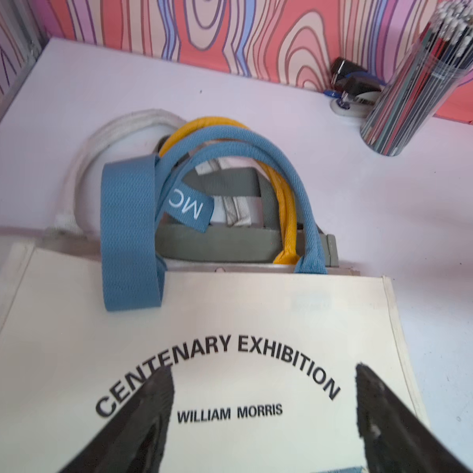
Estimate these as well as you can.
Question: Would you mind estimating how wide the pencil cup located at (429, 77) is?
Options: 7 centimeters | 31 centimeters | 15 centimeters
Answer: 7 centimeters

Question: What depth would a depth sensor at the camera report for the pencil cup located at (429, 77)?
Options: 18 centimeters | 36 centimeters
Answer: 36 centimeters

Question: The canvas bag located at (263, 342) or the yellow handle located at (287, 257), which one's closer?
Options: the yellow handle | the canvas bag
Answer: the canvas bag

